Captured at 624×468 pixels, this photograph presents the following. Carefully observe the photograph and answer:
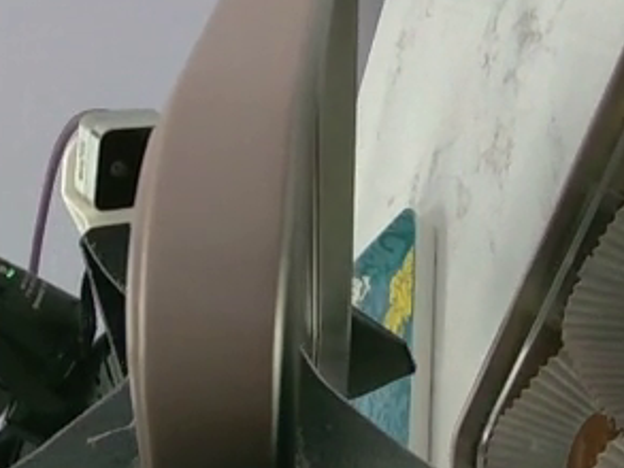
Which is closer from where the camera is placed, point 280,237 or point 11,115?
point 280,237

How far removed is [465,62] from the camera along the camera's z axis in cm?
54.3

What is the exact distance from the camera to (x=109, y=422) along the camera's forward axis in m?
0.09

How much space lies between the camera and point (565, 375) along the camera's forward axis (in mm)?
304

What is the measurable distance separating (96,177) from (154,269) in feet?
1.02

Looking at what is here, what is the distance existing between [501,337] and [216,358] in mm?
247

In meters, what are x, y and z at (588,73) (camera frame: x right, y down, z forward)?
(0.127, -0.074, 0.393)

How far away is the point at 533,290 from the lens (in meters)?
0.30

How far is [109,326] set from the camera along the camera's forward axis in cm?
33.0

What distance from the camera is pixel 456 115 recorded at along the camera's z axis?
21.21 inches

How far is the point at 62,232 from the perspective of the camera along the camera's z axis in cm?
83.2

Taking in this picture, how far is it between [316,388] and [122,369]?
0.780ft

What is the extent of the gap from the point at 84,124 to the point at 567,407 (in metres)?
0.23

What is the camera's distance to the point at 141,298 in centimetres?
6.8

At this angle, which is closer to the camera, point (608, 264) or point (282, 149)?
point (282, 149)

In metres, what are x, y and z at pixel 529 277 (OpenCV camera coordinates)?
(0.074, 0.015, 0.295)

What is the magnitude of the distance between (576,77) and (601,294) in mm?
152

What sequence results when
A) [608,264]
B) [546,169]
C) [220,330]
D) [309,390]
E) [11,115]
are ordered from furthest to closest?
1. [11,115]
2. [546,169]
3. [608,264]
4. [309,390]
5. [220,330]

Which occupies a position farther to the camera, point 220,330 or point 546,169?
point 546,169

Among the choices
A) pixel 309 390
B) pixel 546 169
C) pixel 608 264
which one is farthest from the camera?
pixel 546 169

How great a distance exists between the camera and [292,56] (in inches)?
3.22

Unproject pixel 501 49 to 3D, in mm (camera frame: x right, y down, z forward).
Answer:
(109, -107, 492)
